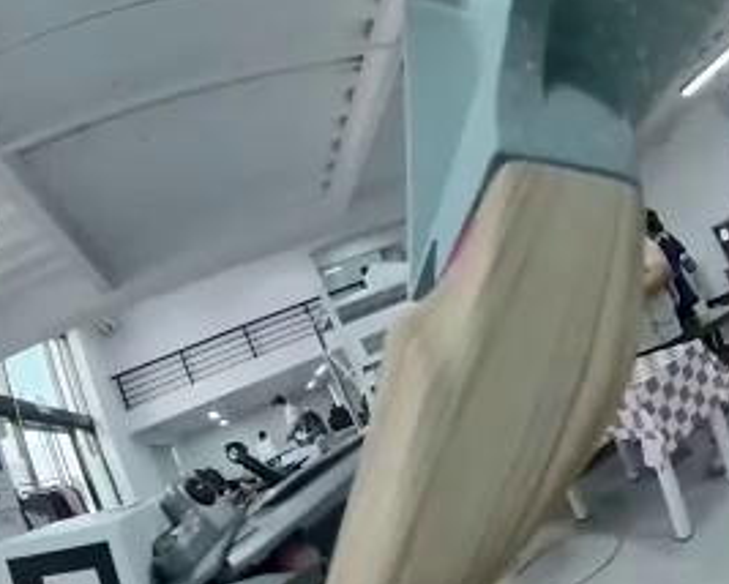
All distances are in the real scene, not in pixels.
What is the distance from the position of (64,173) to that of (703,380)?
11.000 feet

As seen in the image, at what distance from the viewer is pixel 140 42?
1.565m

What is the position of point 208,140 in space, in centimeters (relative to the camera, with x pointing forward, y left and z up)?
(234.3, 89.9, 91.9)

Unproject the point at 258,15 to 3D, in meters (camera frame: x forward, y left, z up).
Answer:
(1.750, 0.461, 1.290)

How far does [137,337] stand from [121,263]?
8.654ft

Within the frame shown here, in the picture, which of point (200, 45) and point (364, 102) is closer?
point (200, 45)

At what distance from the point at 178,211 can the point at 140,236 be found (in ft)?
1.138

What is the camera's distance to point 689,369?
162.7 centimetres

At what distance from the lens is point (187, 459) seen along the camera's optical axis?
5.182m

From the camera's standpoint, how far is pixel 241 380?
206.93 inches

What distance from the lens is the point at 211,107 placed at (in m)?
2.129

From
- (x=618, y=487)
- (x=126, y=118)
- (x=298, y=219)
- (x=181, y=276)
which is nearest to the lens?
(x=126, y=118)

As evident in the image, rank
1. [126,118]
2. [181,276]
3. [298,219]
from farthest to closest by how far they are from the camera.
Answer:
1. [298,219]
2. [181,276]
3. [126,118]

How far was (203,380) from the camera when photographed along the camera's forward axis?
5159 mm

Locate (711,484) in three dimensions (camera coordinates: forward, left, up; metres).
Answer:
(1.649, -1.828, -0.902)

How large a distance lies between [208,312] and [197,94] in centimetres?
392.8

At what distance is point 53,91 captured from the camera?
4.943 ft

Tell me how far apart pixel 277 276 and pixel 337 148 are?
312.3 centimetres

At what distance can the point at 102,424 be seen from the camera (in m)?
4.525

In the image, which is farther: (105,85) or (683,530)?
(105,85)

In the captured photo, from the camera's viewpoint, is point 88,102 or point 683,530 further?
point 88,102

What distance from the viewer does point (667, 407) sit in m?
1.522

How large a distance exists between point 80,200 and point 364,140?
1.800 meters
